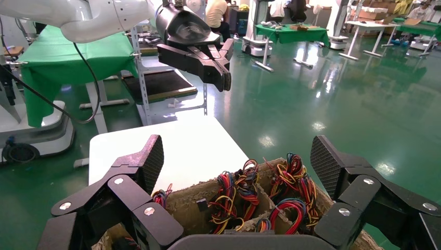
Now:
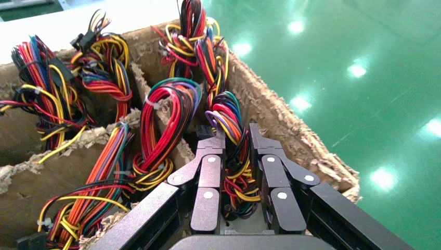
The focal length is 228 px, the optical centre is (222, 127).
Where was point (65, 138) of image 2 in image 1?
[227, 223]
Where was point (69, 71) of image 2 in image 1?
[236, 188]
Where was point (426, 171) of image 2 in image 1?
out of view
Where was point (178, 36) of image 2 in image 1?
[286, 173]
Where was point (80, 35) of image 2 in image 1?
[240, 170]
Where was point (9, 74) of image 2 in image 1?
[206, 187]
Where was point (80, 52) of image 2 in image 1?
[241, 179]
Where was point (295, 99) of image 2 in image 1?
hidden
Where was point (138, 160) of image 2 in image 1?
hidden
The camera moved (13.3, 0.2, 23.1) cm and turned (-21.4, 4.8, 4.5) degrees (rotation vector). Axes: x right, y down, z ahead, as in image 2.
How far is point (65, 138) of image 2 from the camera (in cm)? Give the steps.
Match in image 1: (227, 223)
Lens distortion: small
With the camera's turn undone = (227, 223) rotated by (21.4, -4.8, -4.5) degrees = (212, 133)
Parallax in x = 212 - 65 = 147 px
Pixels from centre = 212 - 222 = -10 px
Depth = (focal length * move right - pixels from centre * move ahead) / parallax = (228 * 13.3 - (-10) * 23.1) / 147 = (3032.4 - (-231)) / 147 = 3263.4 / 147 = 22.2 cm
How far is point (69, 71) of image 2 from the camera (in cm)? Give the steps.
Match in image 1: (236, 188)
Lens distortion: small
With the camera's turn undone = (236, 188) rotated by (21.4, -4.8, -4.5) degrees = (218, 101)
Parallax in x = 218 - 69 = 149 px
Pixels from centre = 218 - 222 = -4 px
Depth = (focal length * move right - pixels from centre * move ahead) / parallax = (228 * 13.3 - (-4) * 23.1) / 149 = (3032.4 - (-92.4)) / 149 = 3124.8 / 149 = 21.0 cm
